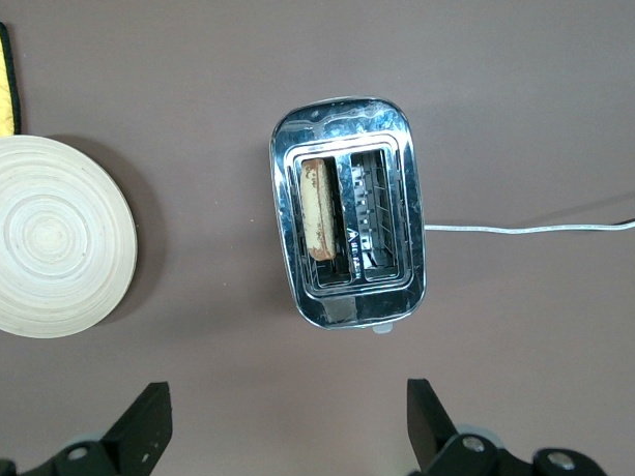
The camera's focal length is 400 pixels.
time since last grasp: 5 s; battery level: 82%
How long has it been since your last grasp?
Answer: It has been 5 seconds since my last grasp.
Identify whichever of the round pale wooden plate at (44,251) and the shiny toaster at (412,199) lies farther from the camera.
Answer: The round pale wooden plate.
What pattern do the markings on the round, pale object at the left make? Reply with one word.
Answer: Rings
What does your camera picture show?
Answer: A shiny two-slot toaster holding one slice of bread sits on a plain surface, with a round pale plate to the left and two dark gripper fingers at the bottom.
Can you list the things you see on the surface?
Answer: Toaster, bread slice, round plate, cord, yellow-and-black item
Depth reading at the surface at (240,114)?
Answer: 58.6 cm.
